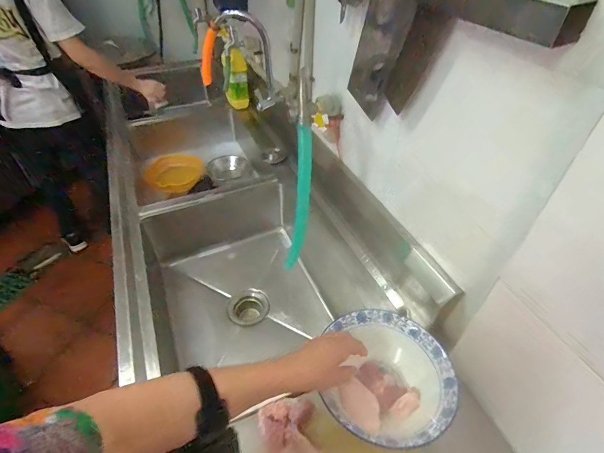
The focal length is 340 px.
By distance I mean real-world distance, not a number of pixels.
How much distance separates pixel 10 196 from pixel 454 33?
4.200 ft

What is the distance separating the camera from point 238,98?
4.252 ft

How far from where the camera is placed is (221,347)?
2.847ft

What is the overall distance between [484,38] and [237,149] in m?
1.072

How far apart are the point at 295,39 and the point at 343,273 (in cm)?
66.4

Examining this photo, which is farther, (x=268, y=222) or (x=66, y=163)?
(x=66, y=163)

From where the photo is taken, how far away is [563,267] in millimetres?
451

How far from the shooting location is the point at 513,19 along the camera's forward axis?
398 mm

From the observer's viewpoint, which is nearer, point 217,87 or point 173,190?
point 173,190

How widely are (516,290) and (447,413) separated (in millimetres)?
205

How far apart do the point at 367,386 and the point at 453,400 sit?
0.415 ft

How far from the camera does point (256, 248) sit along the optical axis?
3.548ft

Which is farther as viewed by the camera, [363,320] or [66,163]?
[66,163]

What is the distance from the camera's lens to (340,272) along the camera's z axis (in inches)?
39.38

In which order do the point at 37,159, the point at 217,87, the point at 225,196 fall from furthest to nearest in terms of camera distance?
1. the point at 217,87
2. the point at 37,159
3. the point at 225,196

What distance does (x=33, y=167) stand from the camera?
1330 millimetres

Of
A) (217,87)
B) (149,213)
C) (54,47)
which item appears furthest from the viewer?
(217,87)

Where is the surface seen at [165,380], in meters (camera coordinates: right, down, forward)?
(-0.147, 0.167, 0.368)

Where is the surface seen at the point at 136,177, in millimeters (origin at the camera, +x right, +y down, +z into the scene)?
(-560, -167, 1151)

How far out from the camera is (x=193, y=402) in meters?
0.364

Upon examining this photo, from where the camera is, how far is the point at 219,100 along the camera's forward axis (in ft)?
5.642

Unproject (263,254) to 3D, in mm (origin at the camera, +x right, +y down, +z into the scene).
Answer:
(-124, 88, 1087)

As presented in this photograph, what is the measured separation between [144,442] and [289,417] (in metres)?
0.254
